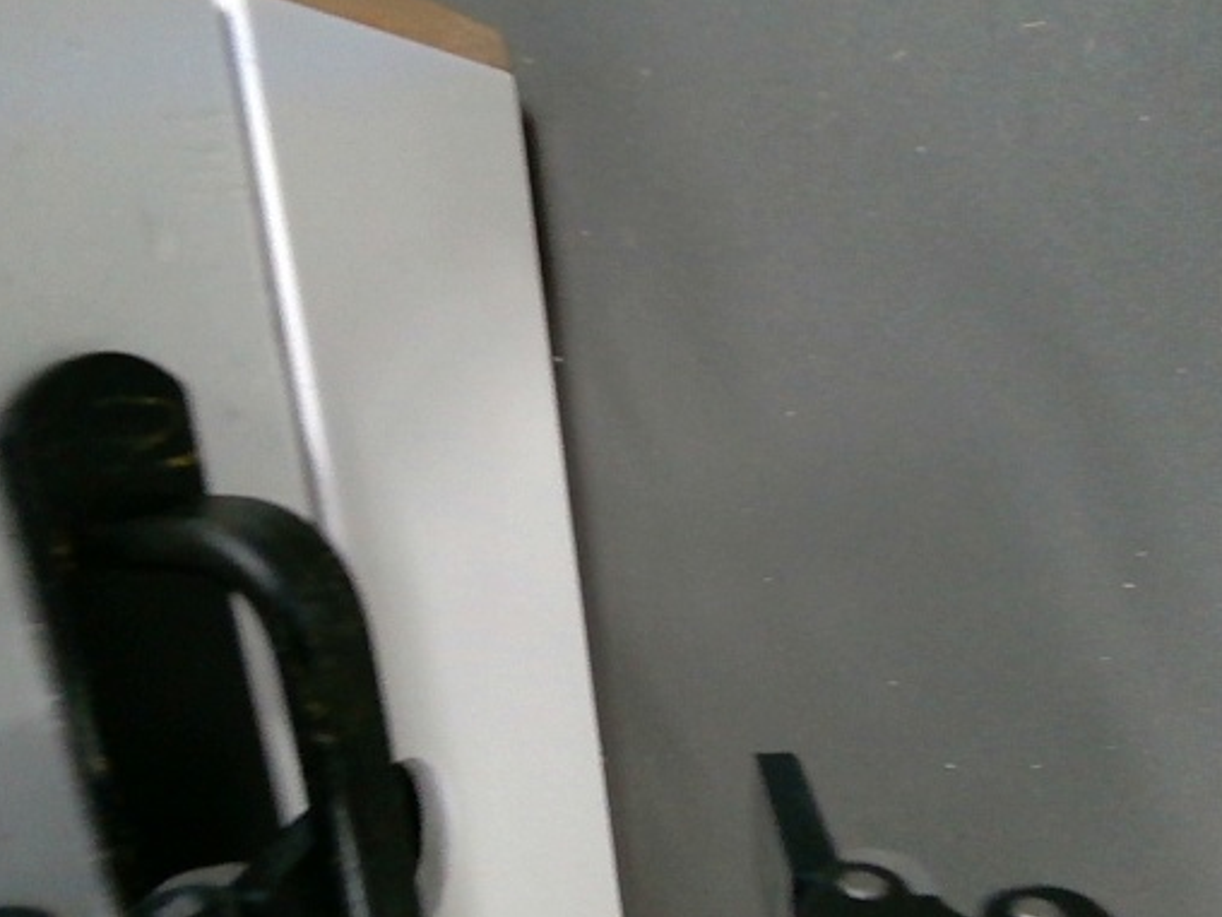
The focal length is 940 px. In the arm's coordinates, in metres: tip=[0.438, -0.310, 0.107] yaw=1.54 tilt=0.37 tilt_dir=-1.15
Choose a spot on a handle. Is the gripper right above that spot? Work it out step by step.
Handle: pixel (313, 694)
Going straight down, the gripper lands at: (731, 603)
Error right in the image ~ -0.020 m
Error up in the image ~ 0.043 m (as if seen from straight overhead; perspective puts the point's pixel below the landing spot)
Image right, in the arm's axes = (cos(yaw), sin(yaw)) = (cos(1.54), sin(1.54)) = (0.031, 1.000)
Image up, in the arm's axes = (-sin(yaw), cos(yaw)) = (-1.000, 0.031)
Move = error right * image right + error up * image up = -0.020 * (0.031, 1.000) + 0.043 * (-1.000, 0.031) = (-0.044, -0.019) m
Target = tip + move = (0.438, -0.310) + (-0.044, -0.019) = (0.394, -0.329) m
Distance to move = sqrt((-0.044)**2 + (-0.019)**2) = 0.048 m
Lined up (within 0.02 m)? 0.048 >= 0.02, so no
